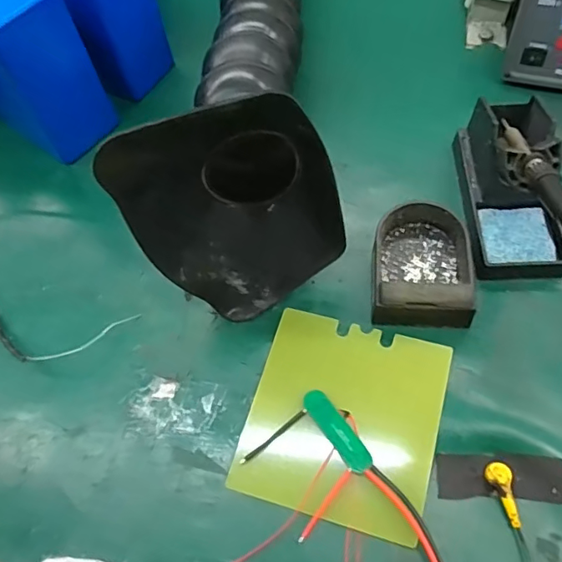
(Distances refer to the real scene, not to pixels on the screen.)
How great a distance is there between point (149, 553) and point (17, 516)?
9.8 cm

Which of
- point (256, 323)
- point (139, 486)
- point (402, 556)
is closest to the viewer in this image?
point (402, 556)

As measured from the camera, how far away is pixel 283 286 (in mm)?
424

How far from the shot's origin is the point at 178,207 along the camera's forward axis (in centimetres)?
35.5

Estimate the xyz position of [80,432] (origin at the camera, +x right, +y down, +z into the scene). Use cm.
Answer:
(-14.8, 11.2, 39.5)

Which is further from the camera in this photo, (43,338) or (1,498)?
(43,338)

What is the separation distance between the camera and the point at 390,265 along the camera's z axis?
435 millimetres

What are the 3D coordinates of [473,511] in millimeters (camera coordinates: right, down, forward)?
(128, 154, 345)

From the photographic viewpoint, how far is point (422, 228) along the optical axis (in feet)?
1.473

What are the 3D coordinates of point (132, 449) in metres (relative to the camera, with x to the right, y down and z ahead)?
(-0.108, 0.123, 0.387)

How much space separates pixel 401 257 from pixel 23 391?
1.030ft

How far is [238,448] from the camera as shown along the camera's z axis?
37.6 cm

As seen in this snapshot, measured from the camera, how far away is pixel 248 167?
1.473 ft

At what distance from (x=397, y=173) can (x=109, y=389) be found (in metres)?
0.324

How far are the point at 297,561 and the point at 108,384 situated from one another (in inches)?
7.37

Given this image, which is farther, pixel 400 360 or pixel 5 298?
pixel 5 298

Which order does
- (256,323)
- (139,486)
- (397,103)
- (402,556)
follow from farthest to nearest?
(397,103)
(256,323)
(139,486)
(402,556)

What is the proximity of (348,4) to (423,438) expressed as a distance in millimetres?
474

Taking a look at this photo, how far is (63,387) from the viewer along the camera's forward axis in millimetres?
406

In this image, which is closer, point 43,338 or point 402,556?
point 402,556

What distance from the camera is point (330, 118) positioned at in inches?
20.15

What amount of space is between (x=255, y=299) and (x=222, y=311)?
28 millimetres

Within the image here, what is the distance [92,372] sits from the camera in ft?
1.347
